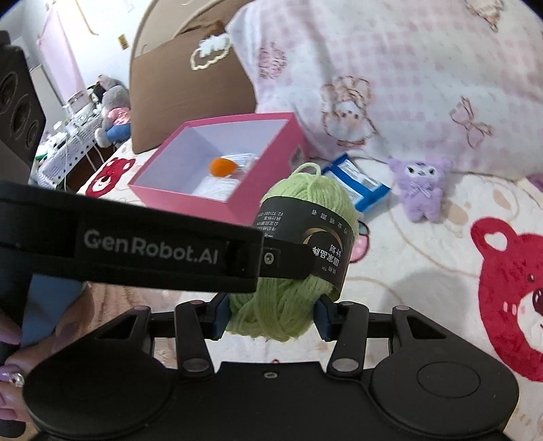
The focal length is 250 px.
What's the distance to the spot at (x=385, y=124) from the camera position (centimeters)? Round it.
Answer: 36 cm
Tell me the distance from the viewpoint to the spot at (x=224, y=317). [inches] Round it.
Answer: 5 in
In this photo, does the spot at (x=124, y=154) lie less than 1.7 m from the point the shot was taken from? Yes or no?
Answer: Yes
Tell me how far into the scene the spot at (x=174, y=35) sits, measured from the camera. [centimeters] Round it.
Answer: 59 cm
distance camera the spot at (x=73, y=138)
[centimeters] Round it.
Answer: 101 cm
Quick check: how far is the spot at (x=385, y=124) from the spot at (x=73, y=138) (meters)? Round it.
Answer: 1.48 m
